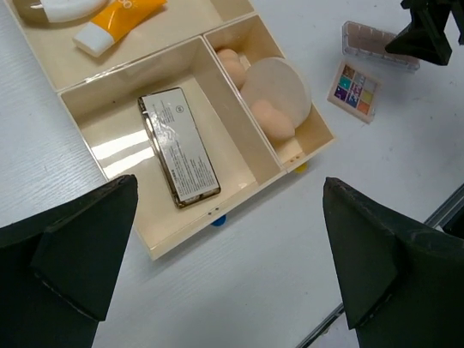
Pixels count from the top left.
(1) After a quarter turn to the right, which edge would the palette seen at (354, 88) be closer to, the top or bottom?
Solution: bottom
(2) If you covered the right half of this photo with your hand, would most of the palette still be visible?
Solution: no
